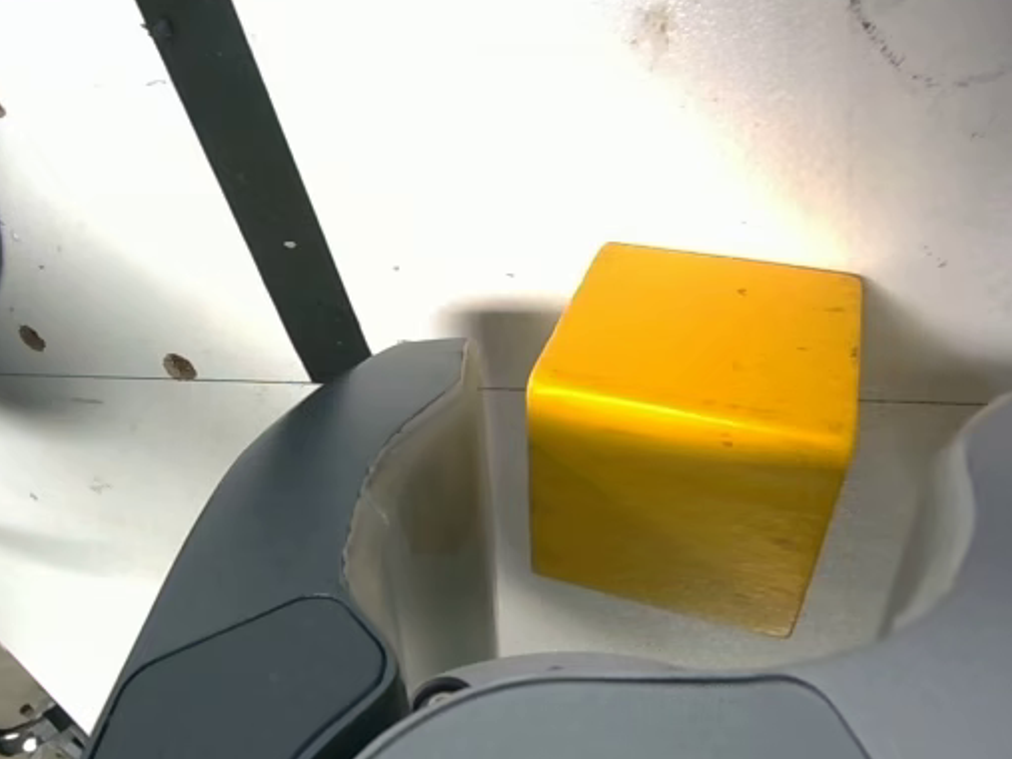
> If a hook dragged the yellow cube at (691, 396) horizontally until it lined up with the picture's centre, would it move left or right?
left
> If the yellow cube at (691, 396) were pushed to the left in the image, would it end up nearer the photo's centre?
yes
